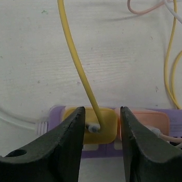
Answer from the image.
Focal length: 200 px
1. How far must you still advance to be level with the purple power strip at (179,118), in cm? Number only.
3
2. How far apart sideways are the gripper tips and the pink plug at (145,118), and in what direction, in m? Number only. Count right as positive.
+0.03
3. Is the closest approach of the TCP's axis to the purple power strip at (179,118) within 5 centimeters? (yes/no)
no
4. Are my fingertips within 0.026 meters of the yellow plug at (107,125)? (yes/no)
yes
